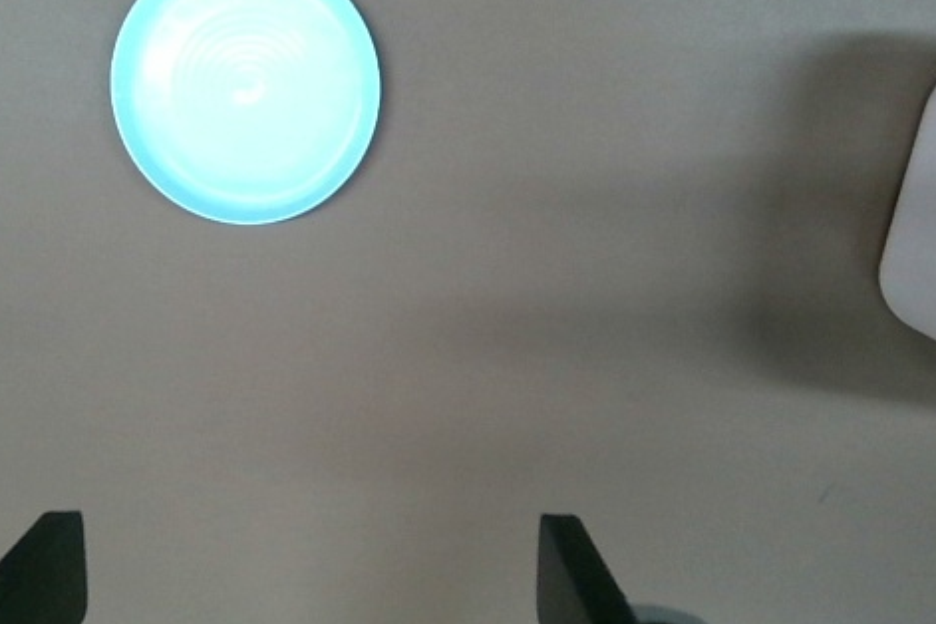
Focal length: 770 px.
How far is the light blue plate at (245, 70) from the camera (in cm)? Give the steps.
Actual size ≈ 18.6 cm
Edge pixels: (112, 86), (378, 86)
Size in pixels = 378 - 112 = 266 px
Distance = focal length · actual size / size in pixels = 770 · 18.6 / 266 = 53.8 cm
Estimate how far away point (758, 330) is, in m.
0.566
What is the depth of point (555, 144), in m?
0.545
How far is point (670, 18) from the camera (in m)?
0.524
